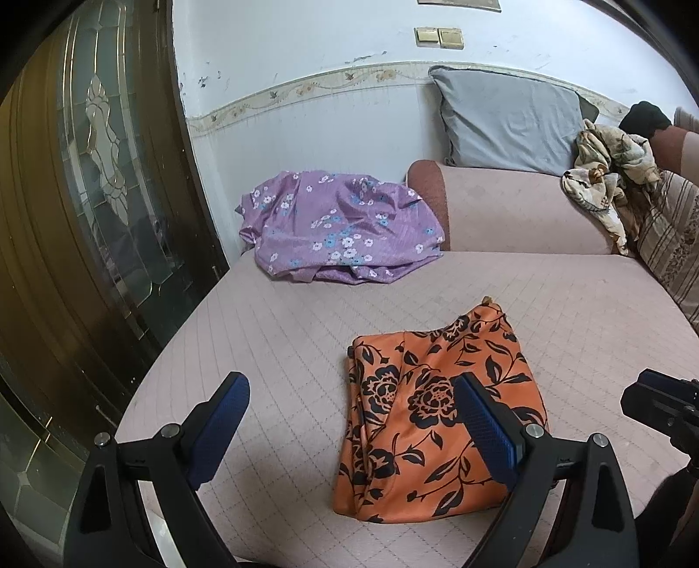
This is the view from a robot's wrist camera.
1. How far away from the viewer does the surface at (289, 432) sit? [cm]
about 30.0 centimetres
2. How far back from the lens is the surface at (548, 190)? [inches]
about 22.4 inches
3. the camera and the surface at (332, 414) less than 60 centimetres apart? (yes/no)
yes
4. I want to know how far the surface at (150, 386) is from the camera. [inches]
about 14.9 inches
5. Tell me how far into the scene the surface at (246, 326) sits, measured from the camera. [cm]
about 48.8 centimetres
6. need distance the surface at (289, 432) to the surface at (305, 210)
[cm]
about 56.8 centimetres
